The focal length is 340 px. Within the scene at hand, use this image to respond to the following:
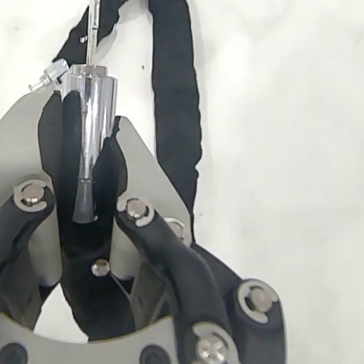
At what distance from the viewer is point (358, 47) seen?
312mm

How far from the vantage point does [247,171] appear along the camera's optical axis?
0.269 meters

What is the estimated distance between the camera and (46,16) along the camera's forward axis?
0.251 metres

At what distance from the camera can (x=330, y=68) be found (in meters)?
0.302

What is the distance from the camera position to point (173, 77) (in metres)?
0.254

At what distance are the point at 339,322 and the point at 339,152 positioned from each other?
0.383 feet

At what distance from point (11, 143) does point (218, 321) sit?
0.222 ft

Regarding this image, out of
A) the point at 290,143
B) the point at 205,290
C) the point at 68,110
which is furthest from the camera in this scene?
the point at 290,143

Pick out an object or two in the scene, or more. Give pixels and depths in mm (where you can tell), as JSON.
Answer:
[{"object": "black cloth-covered cable", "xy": [178, 79]}, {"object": "shiny lock cylinder", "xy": [96, 119], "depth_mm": 107}, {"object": "white tabletop", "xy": [289, 27], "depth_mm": 301}]

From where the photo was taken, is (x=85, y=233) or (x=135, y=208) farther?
(x=85, y=233)

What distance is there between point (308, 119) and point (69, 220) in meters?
0.232

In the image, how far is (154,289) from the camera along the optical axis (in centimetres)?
8.1

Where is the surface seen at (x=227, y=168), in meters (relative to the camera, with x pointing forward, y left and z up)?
(0.266, -0.032, 0.011)

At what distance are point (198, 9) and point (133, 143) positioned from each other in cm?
22.5

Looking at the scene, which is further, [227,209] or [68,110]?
[227,209]

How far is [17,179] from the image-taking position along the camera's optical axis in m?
0.086

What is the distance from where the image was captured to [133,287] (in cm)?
9.0

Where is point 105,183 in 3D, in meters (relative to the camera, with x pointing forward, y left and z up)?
(0.106, 0.024, -0.001)
